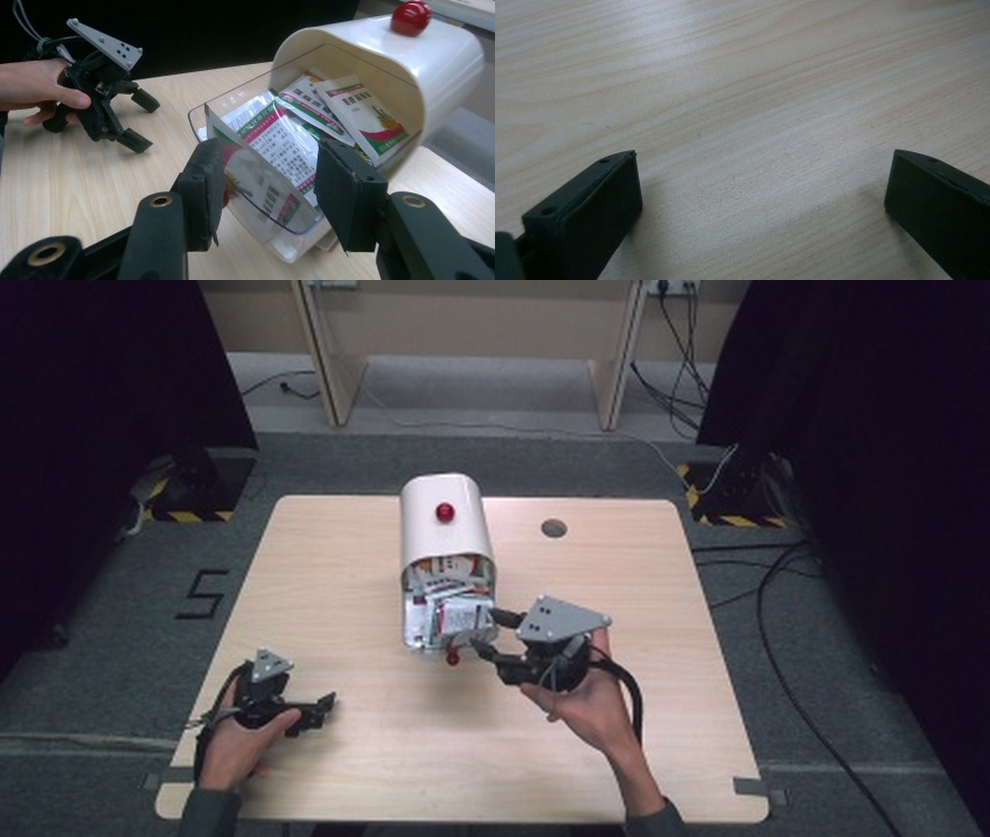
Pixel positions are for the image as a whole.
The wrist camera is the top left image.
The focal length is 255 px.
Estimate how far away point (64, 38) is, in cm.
30.2
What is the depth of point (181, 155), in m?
0.354
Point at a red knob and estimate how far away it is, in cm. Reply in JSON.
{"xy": [410, 17], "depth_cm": 18.1}
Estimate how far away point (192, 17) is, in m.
0.869
